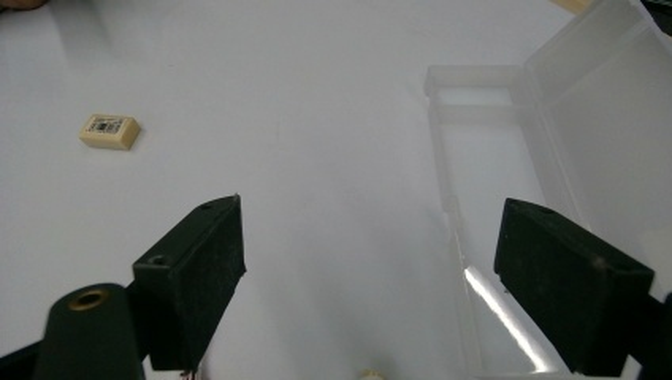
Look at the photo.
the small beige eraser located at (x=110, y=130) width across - 0.024 m
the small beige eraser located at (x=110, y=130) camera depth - 0.246 m
